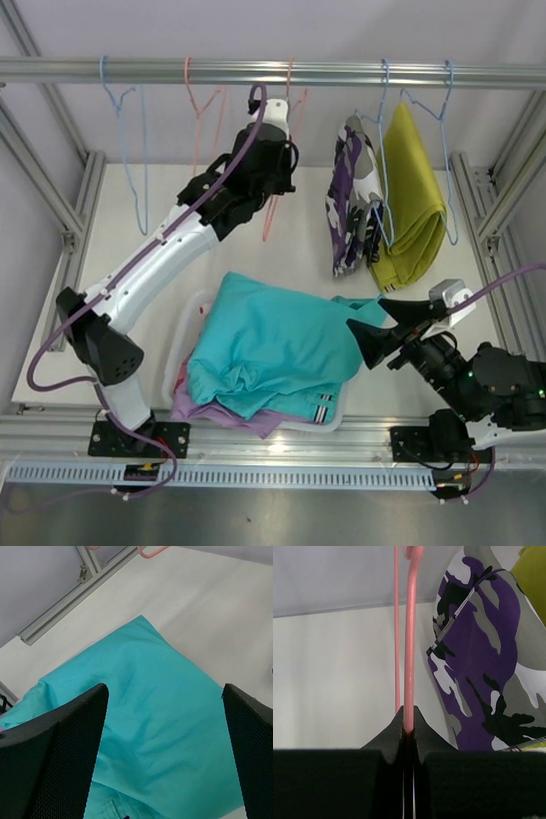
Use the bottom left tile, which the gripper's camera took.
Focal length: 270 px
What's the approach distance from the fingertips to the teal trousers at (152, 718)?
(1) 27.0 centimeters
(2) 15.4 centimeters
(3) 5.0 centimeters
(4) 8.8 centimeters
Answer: (4)
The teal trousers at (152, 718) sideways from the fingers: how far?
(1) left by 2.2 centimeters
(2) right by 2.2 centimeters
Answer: (1)
